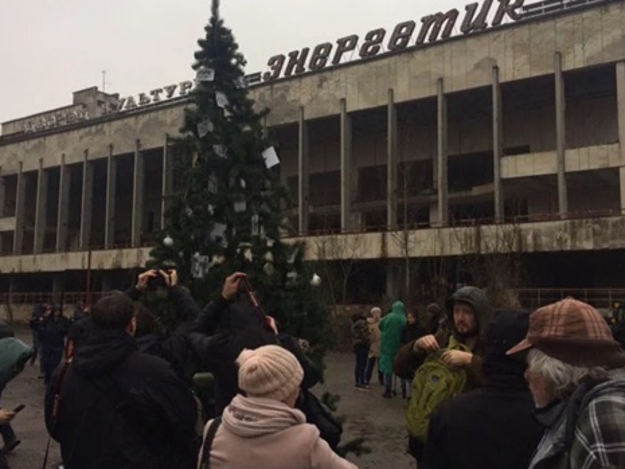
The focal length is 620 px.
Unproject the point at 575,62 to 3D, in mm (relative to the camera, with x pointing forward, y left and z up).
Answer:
(28148, -12004, 7844)

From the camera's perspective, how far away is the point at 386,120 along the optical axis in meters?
36.3

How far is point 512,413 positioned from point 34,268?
1907 inches

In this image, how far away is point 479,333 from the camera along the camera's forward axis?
12.0 feet

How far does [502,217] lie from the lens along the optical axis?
29052mm

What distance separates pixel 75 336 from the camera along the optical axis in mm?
4193

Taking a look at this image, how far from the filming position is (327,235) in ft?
104

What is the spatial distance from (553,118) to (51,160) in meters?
35.7

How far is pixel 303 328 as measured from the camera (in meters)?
5.49

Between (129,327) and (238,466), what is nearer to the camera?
(238,466)

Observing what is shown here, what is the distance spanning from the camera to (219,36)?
18.8 ft

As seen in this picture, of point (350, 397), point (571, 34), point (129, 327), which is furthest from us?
point (571, 34)

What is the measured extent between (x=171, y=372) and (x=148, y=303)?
8.16 ft

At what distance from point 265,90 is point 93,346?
35.2 metres

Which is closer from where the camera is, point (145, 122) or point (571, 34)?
point (571, 34)

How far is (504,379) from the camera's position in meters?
2.64

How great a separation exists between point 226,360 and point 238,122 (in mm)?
2813

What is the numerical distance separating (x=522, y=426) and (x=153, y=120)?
4132 cm

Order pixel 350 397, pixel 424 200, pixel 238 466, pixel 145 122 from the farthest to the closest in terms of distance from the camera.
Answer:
pixel 145 122 > pixel 424 200 > pixel 350 397 > pixel 238 466

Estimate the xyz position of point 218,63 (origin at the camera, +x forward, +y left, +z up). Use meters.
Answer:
(5.74, 0.87, 1.58)

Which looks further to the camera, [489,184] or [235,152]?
[489,184]

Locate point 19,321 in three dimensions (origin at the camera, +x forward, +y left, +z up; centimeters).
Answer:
(4451, 2087, -621)

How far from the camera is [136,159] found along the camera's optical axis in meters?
41.7
